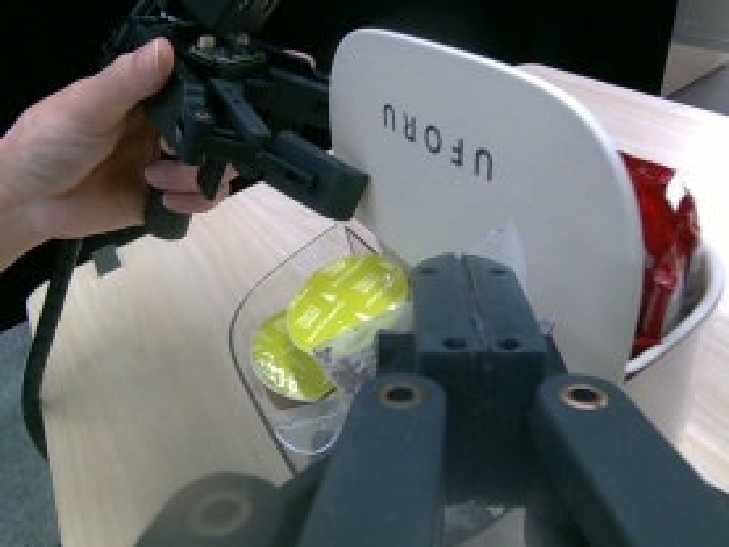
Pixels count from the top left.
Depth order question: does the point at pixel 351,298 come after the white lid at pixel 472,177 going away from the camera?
yes
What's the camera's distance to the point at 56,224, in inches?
approx. 11.9 inches
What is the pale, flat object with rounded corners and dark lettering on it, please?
It appears to be the lid of a white bin.
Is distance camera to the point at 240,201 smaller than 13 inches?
no
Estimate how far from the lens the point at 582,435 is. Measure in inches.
approx. 2.5 inches
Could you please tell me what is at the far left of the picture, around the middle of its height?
It is a person's hand, holding a black mechanical device.
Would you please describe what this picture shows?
A dark gripper is in the foreground over a wooden table, with a clear container of round yellow-green packets, a white bin holding red packaging, and a person's hand holding another black mechanical device.
